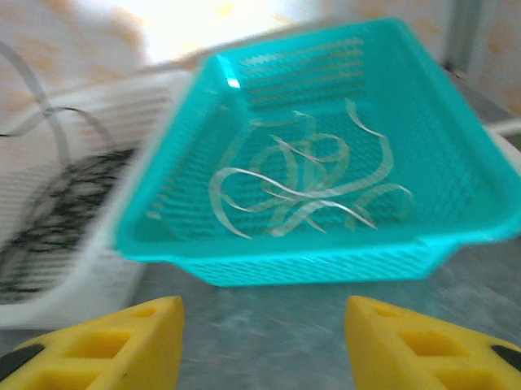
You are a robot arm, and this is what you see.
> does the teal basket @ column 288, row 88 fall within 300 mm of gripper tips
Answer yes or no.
no
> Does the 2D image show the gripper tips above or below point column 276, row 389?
above
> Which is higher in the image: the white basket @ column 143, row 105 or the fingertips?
the white basket @ column 143, row 105
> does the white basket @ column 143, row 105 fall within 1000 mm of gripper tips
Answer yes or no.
yes
